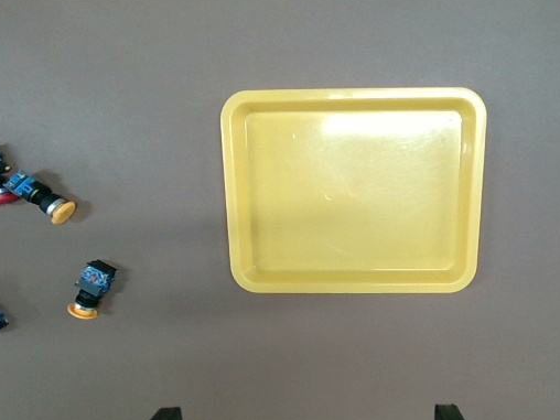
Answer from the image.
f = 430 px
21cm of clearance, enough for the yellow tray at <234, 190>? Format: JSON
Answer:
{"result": false}
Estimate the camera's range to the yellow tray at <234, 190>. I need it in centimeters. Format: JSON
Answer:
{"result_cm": 56.0}
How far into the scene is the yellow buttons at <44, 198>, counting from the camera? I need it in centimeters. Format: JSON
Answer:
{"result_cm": 56.9}
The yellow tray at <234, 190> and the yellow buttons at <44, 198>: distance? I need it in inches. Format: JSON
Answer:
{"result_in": 10.2}
